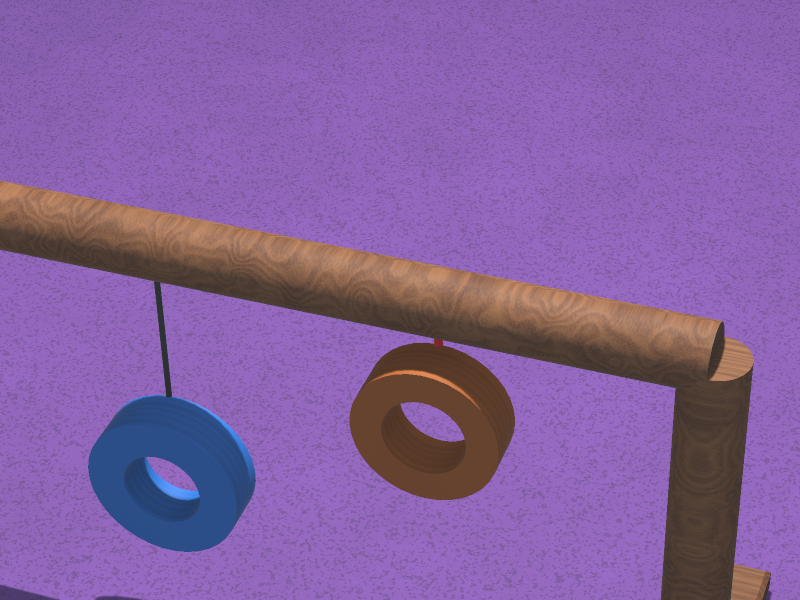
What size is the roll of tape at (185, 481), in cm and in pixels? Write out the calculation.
Actual size: about 6.1 cm
Edges: (105, 428), (239, 517)
Apparent size = sqrt((239 - 105)^2 + (517 - 428)^2) = 161 px
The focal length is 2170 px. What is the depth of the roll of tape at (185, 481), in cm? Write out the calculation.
Depth = focal length * actual size / apparent size = 2170 * 6.1 / 161 = 82.2 cm
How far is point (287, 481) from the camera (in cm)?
95.2
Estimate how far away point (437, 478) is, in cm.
78.1
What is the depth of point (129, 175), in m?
1.154
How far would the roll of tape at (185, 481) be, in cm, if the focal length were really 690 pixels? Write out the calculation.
Depth = focal length * actual size / apparent size = 690 * 6.1 / 161 = 26.1 cm
